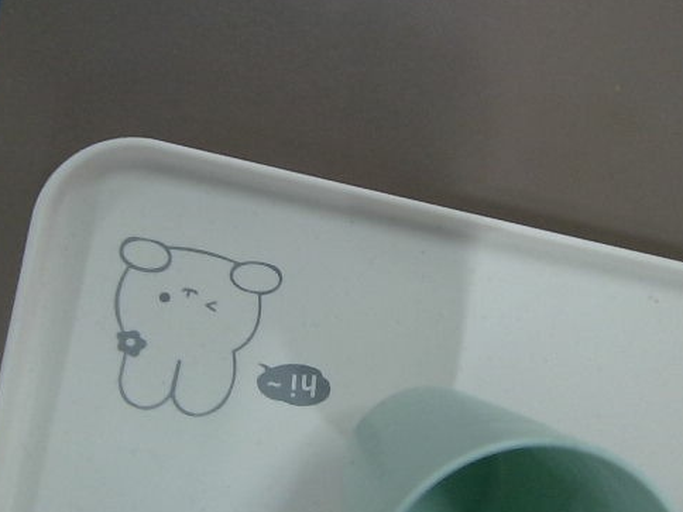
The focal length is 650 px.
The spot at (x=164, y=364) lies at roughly 24.2 cm from the camera.
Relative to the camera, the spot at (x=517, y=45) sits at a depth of 25.4 cm.
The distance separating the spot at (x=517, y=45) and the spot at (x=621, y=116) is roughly 5.3 cm.
